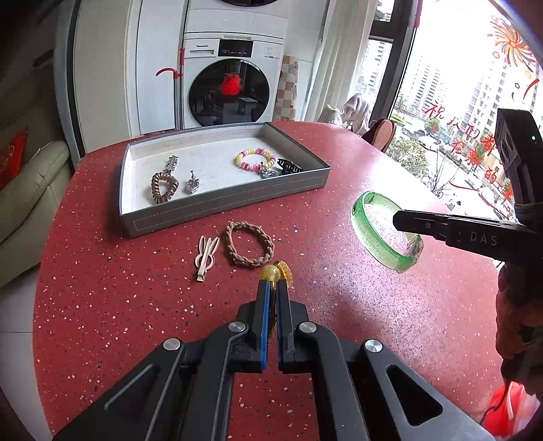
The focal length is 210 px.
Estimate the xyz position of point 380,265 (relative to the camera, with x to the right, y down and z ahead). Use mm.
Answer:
(127, 40, 226)

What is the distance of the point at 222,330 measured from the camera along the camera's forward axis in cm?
7.4

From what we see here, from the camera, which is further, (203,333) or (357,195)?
(357,195)

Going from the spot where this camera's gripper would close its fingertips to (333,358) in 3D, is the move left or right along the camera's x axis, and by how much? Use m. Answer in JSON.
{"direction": "right", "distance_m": 0.020}

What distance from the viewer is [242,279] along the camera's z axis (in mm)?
190

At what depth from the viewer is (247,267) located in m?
0.200

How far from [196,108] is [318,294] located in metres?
1.210

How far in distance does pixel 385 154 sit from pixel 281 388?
1.892 feet

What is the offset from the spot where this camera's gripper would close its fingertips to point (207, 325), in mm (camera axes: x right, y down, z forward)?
(-54, 42, 24)

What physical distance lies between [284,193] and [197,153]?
182 millimetres

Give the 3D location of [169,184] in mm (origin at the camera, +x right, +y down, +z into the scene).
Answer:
(-147, -67, 264)

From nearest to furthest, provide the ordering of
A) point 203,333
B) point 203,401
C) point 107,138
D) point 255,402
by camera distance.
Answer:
point 203,401
point 255,402
point 203,333
point 107,138

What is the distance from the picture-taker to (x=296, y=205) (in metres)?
0.277

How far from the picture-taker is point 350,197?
0.312m

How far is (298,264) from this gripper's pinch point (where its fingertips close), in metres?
0.085

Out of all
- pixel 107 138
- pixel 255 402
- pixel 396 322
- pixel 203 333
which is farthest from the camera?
pixel 107 138

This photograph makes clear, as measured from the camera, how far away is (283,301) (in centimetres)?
9.5

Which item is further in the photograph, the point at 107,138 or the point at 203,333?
the point at 107,138

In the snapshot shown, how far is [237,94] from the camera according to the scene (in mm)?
1032

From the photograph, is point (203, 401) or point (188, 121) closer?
point (203, 401)

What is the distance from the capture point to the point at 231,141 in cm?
38.5

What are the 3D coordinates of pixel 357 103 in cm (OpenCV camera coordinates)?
(39.2, -60.1, 78.7)

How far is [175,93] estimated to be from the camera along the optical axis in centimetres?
74.1

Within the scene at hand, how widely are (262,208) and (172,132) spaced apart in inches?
9.28

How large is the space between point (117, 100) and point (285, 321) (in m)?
1.010

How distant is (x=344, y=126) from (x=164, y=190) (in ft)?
2.807

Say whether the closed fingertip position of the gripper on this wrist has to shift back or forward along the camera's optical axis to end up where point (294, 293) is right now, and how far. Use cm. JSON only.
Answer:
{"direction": "forward", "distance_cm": 5.7}
